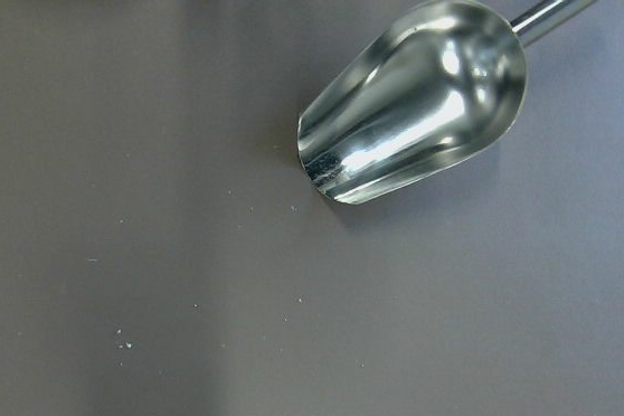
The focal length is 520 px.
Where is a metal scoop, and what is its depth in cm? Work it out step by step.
Pixel: (433, 92)
Endpoints: (392, 24), (497, 139)
Size in pixels = sqrt((497 - 392)^2 + (139 - 24)^2) = 156 px
Actual size ≈ 9.7 cm
Distance from the camera = focal length * actual size / size in pixels = 520 * 9.7 / 156 = 32.3 cm
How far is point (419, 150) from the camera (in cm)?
33.2
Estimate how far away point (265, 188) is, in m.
0.352
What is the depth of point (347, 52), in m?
0.357
